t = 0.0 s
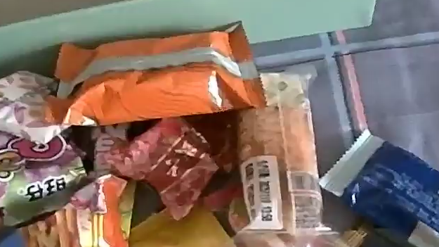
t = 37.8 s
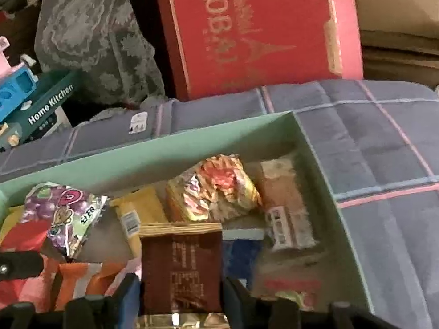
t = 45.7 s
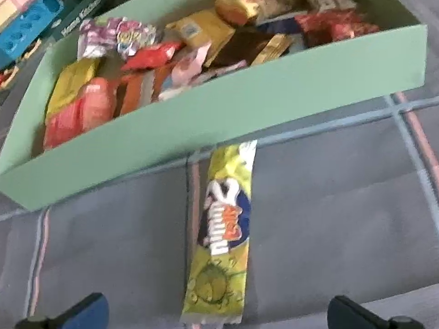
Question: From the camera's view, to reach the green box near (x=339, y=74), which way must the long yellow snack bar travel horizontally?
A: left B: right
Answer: B

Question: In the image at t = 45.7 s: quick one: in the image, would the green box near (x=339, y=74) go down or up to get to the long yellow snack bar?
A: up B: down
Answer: B

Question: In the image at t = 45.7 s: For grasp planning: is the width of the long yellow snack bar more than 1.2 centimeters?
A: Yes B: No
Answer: A

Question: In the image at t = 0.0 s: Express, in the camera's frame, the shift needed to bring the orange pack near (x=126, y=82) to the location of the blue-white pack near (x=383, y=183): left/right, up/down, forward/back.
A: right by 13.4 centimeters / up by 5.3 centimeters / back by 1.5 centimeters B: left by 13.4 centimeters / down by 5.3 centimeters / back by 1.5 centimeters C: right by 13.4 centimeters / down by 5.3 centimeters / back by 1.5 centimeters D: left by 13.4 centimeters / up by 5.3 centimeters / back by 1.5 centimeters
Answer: C

